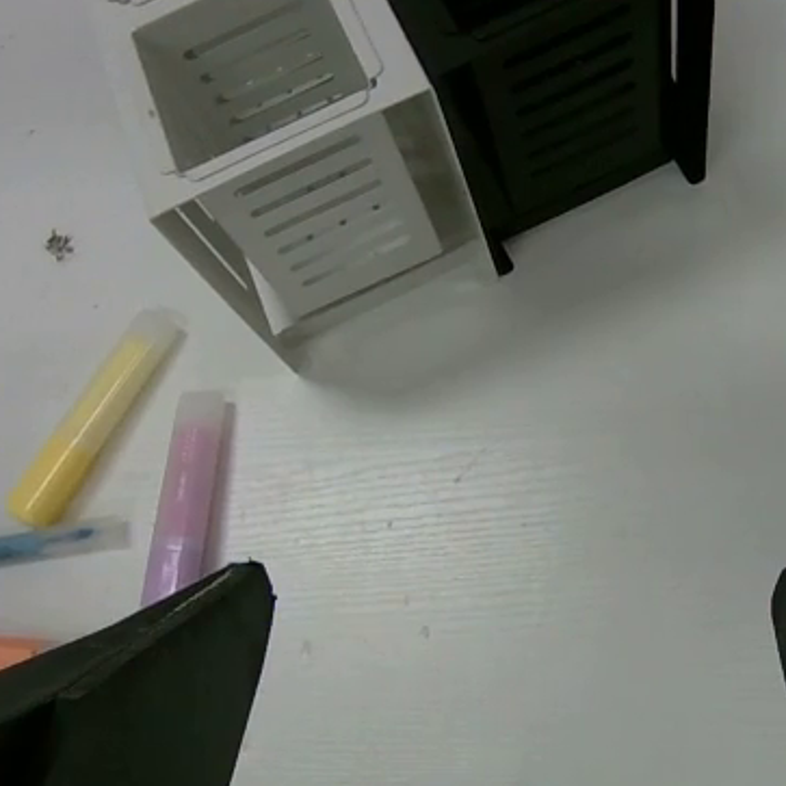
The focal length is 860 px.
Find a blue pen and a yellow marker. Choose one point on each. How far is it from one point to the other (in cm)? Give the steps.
Blue pen: at (87, 535), depth ≈ 39.7 cm
Yellow marker: at (55, 479), depth ≈ 39.6 cm
Gap in the image plane ≈ 3.0 cm
Depth gap = 39.7 − 39.6 = 0.1 cm
Distance = √(gap in the image plane² + depth gap²) = √(3.0² + 0.1²) = 3.0 cm
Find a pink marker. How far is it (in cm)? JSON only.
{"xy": [200, 427], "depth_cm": 39.5}
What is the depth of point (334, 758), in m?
0.347
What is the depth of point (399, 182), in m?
0.332
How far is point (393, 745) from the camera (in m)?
0.345
